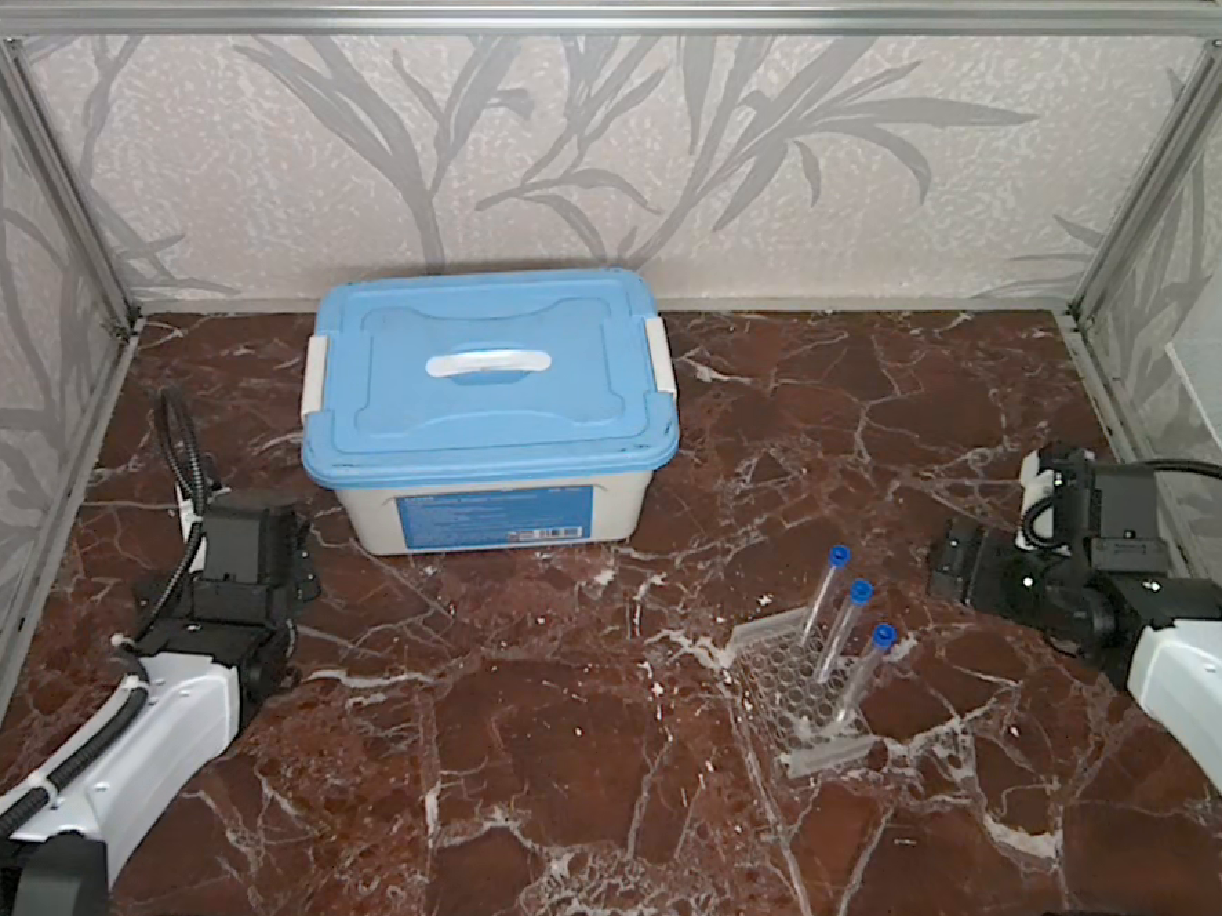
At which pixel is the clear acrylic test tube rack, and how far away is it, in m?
(819, 726), 0.901 m
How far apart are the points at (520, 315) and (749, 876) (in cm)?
53.4
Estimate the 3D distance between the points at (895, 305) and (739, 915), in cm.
73.9
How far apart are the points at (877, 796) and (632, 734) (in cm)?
21.4
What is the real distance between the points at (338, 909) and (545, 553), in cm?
36.4
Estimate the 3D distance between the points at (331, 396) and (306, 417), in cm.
2.9
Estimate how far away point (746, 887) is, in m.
0.823
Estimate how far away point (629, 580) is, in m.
1.004
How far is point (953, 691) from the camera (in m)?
0.930
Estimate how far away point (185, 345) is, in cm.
120.8
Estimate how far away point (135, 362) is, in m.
1.192
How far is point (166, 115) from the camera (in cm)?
107.0
